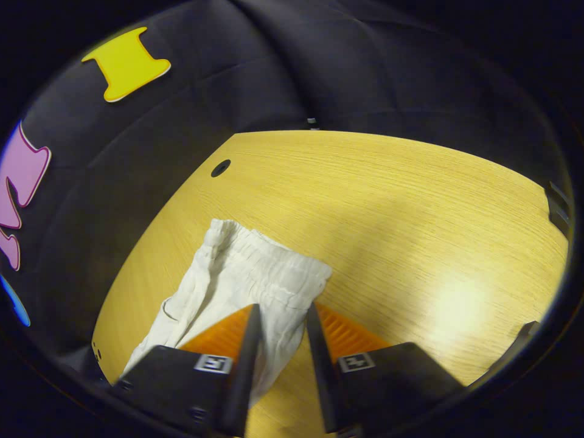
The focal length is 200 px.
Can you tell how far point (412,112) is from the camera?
approximately 34.2 cm
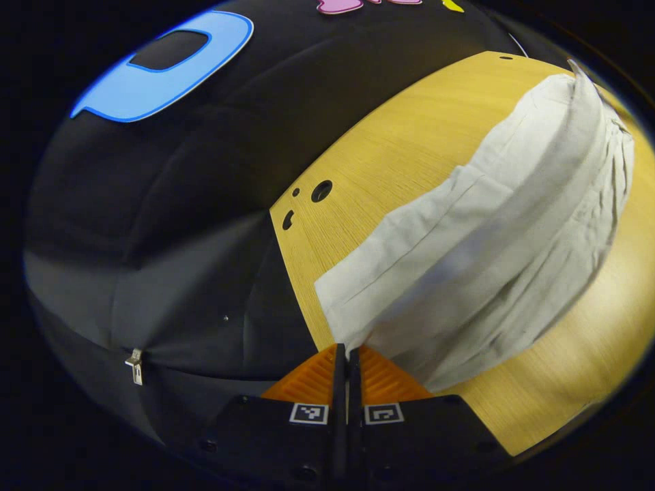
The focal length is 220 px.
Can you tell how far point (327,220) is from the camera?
approximately 36.8 cm
